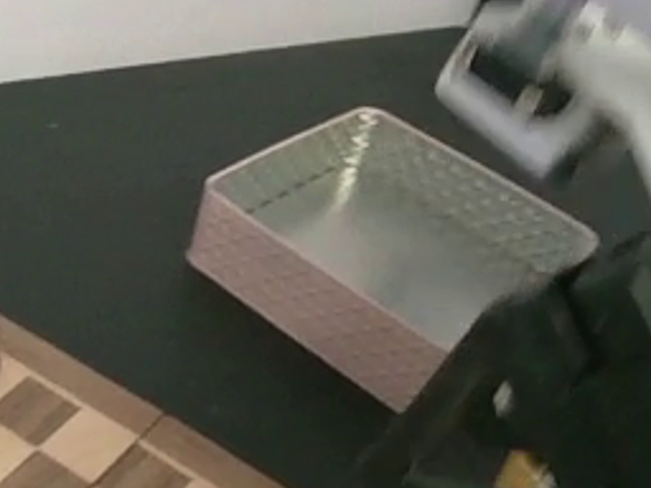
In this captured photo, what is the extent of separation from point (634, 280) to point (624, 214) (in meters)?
0.57

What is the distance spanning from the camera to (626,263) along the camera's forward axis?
20.2 centimetres

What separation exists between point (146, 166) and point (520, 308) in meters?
0.45

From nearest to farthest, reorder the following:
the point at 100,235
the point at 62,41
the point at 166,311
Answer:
the point at 166,311 → the point at 100,235 → the point at 62,41

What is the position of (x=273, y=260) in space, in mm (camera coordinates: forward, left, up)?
(523, 29, -9)

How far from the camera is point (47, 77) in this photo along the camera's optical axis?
724 mm

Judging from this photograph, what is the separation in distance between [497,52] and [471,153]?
1.762 feet

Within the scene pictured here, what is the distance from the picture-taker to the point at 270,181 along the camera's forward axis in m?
0.61

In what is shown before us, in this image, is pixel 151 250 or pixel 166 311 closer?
pixel 166 311

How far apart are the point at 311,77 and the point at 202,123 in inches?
5.37

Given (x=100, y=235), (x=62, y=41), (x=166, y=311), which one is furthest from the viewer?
(x=62, y=41)

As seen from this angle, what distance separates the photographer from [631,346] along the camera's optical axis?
0.656 ft

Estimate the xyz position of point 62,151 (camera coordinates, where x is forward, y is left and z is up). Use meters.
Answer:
(0.624, 0.169, 0.060)

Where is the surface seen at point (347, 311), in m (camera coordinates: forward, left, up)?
(0.507, -0.009, -0.034)

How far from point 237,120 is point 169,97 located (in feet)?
0.17

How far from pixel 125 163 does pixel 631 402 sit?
0.48 m

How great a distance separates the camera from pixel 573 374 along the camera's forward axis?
0.21m

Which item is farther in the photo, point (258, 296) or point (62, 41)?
point (62, 41)

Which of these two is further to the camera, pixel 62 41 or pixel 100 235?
pixel 62 41

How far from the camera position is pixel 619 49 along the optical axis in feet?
0.75

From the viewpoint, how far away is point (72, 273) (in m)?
0.53

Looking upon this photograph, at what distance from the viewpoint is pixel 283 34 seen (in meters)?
0.86

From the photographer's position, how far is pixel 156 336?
1.670 ft
